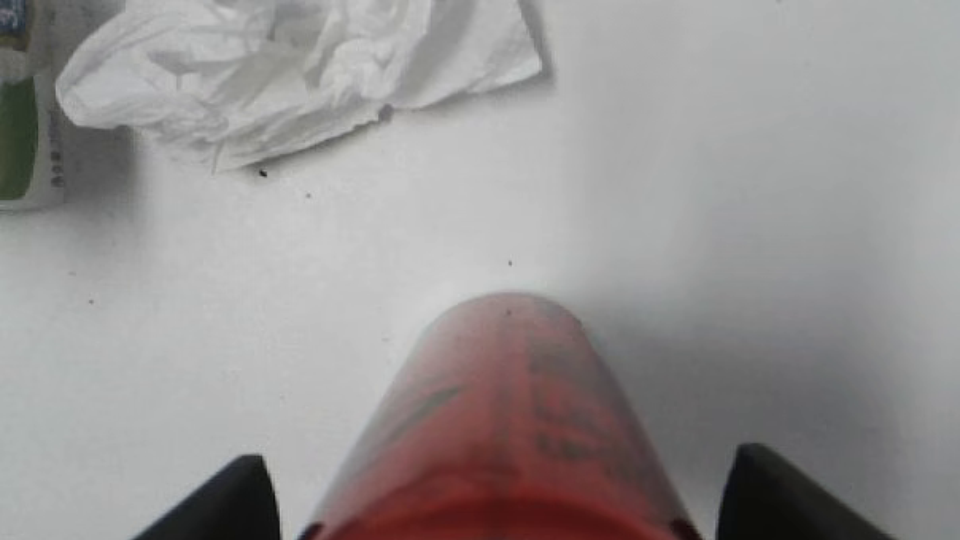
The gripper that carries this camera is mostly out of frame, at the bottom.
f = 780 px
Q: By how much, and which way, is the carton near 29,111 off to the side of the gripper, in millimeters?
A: Left: 110mm
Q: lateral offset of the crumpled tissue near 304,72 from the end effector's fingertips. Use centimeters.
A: Left: 4.3cm
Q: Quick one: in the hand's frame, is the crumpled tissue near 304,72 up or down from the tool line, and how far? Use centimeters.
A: Up: 5.8cm
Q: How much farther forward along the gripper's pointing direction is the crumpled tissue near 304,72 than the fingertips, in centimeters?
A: 8.7cm
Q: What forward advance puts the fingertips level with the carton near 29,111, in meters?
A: 0.095m
